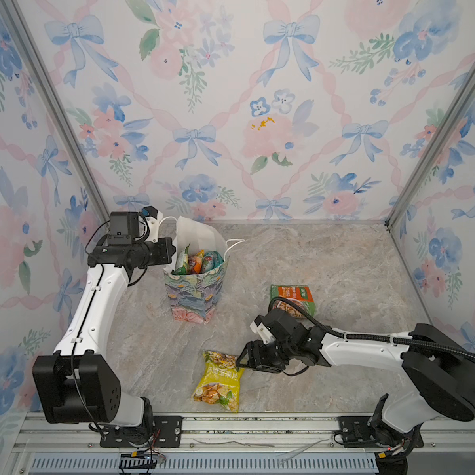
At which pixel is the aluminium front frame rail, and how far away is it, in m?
(212, 443), 0.742 m
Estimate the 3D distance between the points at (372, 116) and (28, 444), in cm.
133.0
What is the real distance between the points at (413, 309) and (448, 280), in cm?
13.8
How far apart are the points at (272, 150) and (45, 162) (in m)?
0.71
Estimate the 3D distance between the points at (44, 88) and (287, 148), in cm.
74.6
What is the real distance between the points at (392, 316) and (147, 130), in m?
1.00
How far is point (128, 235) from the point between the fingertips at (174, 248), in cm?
21.8
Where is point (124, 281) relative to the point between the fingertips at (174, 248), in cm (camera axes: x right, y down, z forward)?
-4.0, 6.5, -27.5
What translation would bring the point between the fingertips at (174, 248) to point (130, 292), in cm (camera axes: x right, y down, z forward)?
-19.1, 14.9, 19.2
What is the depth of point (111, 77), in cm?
84.3
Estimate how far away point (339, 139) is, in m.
0.99
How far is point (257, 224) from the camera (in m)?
1.23
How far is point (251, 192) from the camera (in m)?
1.16
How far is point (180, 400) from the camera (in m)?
0.81
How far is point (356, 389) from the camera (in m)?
0.82
